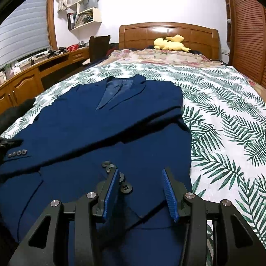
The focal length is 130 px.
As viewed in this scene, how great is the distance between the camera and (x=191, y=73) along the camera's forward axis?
55.1 centimetres

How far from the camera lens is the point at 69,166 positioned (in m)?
0.15

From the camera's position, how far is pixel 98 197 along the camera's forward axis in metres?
0.08

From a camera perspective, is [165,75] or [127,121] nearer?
[127,121]

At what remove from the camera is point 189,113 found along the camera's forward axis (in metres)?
0.26

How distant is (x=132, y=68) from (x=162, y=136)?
1.926 ft

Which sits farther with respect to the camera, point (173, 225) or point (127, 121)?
point (127, 121)

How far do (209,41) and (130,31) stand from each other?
1162 mm

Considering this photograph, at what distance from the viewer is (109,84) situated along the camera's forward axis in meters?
0.44

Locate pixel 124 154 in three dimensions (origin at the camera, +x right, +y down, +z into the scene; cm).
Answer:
(-1.2, 2.9, 17.1)

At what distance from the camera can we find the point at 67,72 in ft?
4.26

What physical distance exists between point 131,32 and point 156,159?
201.8 centimetres

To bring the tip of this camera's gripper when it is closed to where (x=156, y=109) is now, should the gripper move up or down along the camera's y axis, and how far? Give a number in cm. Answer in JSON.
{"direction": "up", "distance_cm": 8.5}

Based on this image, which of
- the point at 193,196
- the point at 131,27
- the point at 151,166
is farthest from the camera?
the point at 131,27

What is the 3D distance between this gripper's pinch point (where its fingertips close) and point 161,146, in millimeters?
66

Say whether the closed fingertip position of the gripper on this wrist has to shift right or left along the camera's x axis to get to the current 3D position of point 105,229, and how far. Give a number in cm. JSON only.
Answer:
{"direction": "left", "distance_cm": 3.4}

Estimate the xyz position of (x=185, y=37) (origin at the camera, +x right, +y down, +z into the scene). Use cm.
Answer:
(71.0, -135.1, 129.3)

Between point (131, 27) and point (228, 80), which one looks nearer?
point (228, 80)

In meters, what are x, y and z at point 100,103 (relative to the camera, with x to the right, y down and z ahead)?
(-0.085, -0.077, 0.319)

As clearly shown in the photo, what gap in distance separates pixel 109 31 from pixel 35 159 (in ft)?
7.17

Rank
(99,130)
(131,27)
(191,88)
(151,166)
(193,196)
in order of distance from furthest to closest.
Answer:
(131,27) > (191,88) > (99,130) > (151,166) > (193,196)

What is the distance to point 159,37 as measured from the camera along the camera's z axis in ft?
4.62

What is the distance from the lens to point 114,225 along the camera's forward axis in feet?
0.31

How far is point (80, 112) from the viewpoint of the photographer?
28.4 centimetres

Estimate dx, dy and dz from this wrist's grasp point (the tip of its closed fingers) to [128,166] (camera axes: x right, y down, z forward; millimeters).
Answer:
(-12, 1, 23)

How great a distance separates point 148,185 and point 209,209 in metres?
0.07

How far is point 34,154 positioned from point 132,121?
0.18 meters
